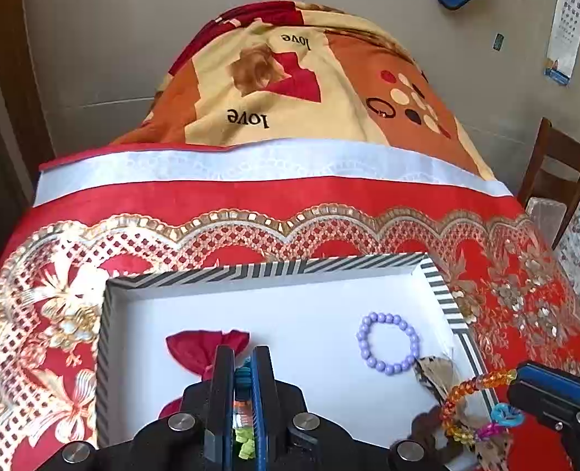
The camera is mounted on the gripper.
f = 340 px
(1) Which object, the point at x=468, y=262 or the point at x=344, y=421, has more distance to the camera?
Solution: The point at x=468, y=262
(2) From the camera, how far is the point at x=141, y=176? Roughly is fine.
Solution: 13 inches
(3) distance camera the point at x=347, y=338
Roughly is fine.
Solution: 12 inches
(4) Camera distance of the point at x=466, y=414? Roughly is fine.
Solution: 9 inches
